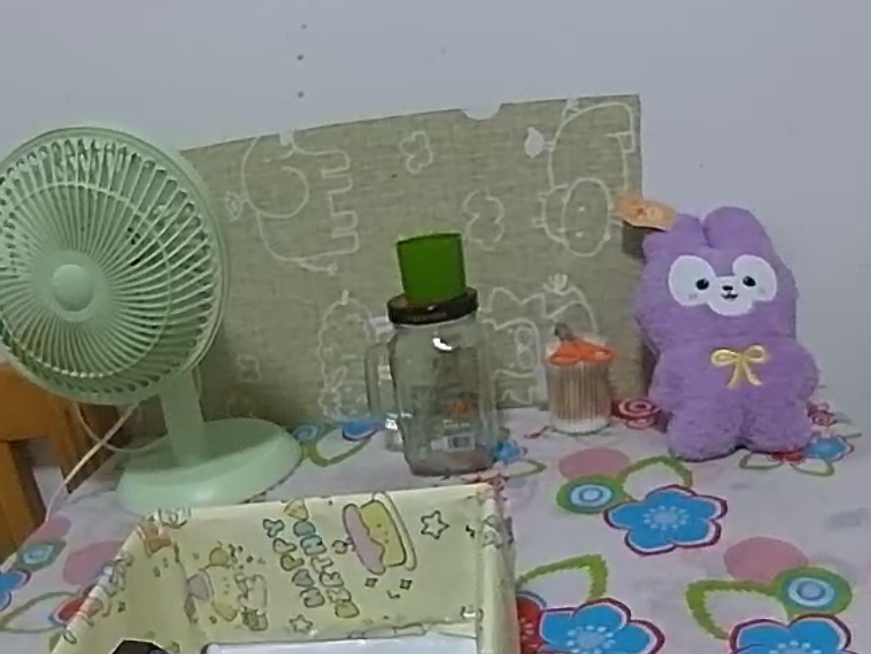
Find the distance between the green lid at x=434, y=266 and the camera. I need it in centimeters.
roughly 60.9 cm
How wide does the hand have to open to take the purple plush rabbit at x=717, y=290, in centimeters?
roughly 11.7 cm
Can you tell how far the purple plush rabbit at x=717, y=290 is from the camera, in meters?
roughly 0.643 m
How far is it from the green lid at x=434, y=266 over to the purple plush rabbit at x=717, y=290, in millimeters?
roughly 224 mm
